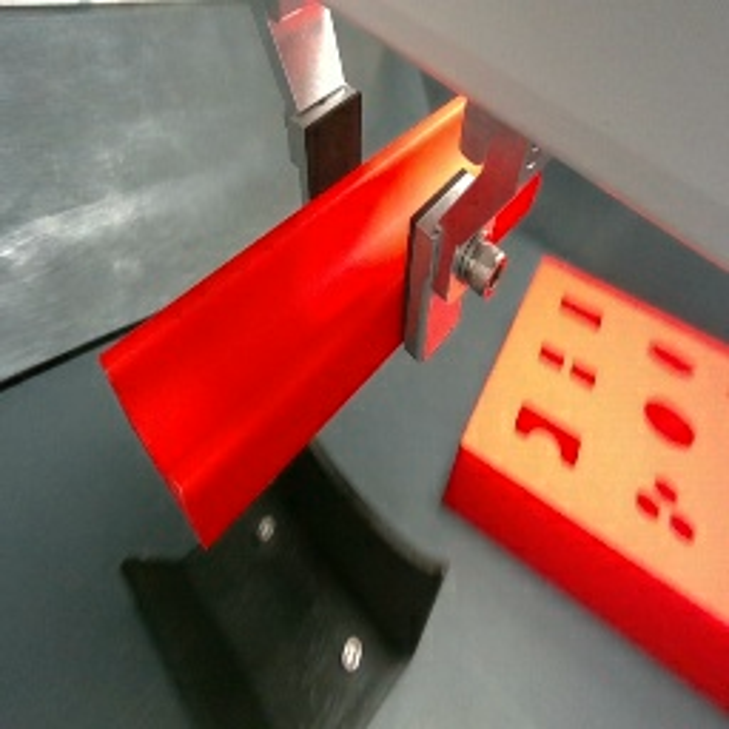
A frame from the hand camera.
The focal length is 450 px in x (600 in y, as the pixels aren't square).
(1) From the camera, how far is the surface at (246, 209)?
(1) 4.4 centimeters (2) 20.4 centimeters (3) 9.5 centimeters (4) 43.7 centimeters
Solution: 4
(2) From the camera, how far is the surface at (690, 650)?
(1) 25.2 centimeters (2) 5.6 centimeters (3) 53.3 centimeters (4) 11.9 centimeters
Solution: 1
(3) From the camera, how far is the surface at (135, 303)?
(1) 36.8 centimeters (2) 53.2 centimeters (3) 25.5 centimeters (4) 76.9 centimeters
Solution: 1
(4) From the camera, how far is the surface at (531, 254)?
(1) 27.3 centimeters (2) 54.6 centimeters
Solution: 2
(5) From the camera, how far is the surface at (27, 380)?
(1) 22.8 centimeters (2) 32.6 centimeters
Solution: 2
